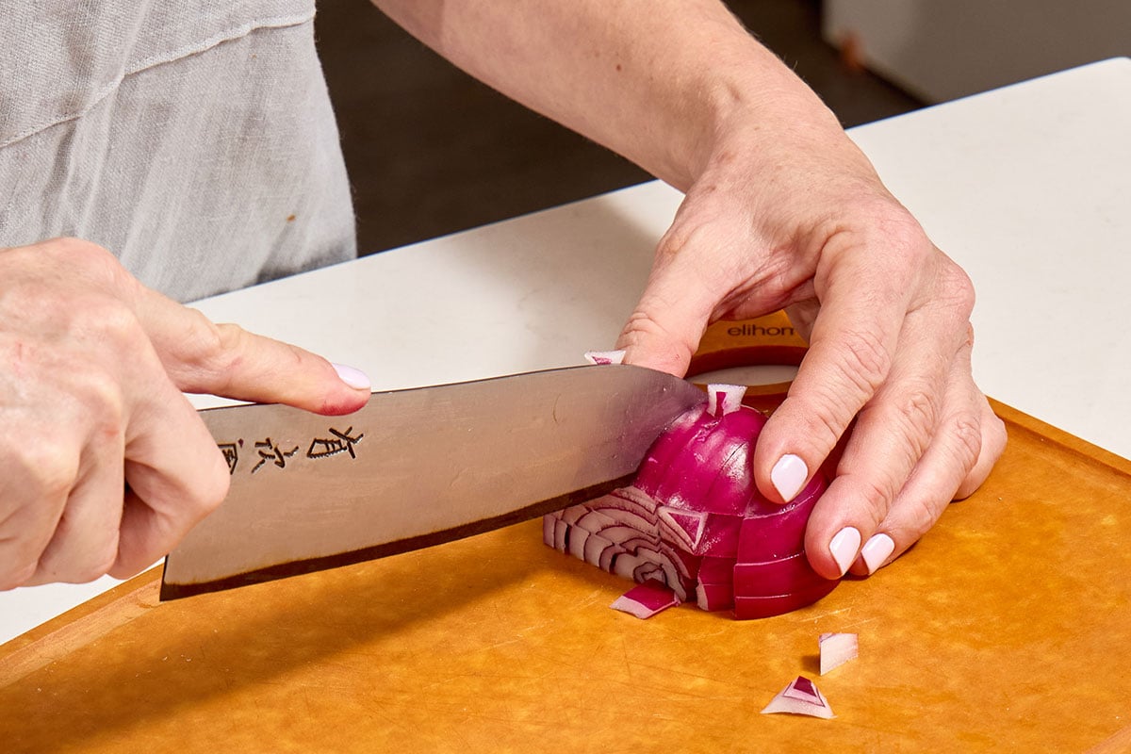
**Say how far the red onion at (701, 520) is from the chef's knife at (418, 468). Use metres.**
I'd say 0.082 m.

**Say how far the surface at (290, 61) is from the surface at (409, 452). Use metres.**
I'd say 0.230 m.

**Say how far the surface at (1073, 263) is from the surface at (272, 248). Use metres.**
I'd say 0.302 m.

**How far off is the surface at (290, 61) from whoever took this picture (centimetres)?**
70.5 cm.

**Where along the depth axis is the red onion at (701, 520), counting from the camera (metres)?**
It's about 0.545 m away.

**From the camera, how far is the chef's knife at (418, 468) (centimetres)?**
Approximately 53.0 cm.

